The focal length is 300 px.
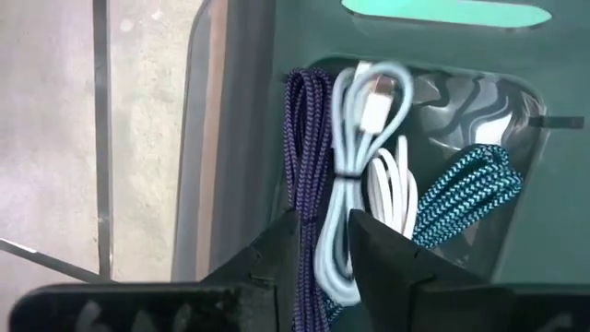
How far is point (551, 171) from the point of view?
13.6cm

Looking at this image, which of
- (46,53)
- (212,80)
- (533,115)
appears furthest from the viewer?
(46,53)

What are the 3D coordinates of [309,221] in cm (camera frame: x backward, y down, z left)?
(-14.6, 2.6, -0.6)

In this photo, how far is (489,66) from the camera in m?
0.14

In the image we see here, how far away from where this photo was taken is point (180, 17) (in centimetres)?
105.4

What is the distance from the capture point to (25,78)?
4.406 ft

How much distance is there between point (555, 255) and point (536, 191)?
3.3cm

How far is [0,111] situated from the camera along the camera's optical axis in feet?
4.69

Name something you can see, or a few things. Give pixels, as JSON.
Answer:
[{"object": "clear bin", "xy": [239, 138]}]

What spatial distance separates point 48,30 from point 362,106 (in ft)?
5.41

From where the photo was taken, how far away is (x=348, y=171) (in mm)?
139

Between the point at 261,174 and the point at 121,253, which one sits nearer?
the point at 261,174

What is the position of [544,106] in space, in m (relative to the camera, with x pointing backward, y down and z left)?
(-0.132, -0.028, -0.111)

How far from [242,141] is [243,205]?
0.04 m

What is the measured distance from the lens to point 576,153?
0.13m

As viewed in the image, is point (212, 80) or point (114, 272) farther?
point (114, 272)

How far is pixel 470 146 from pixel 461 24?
5.7 centimetres

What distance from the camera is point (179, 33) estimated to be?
3.497 feet
